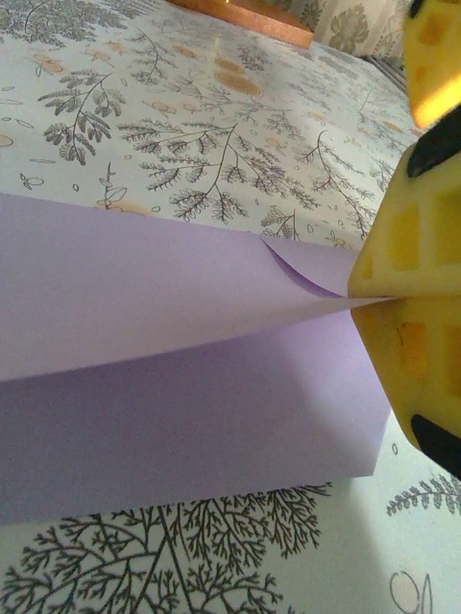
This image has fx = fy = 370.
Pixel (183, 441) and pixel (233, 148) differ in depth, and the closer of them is pixel (183, 441).
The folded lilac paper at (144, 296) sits 96 millimetres from the camera.
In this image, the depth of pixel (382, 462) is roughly 100 millimetres.
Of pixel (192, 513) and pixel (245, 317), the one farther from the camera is pixel (245, 317).
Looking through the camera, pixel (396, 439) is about 107 millimetres away.
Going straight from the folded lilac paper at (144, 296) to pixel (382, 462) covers 77 millimetres.
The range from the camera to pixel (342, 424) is 96 millimetres.
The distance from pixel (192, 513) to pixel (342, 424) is 43 millimetres.
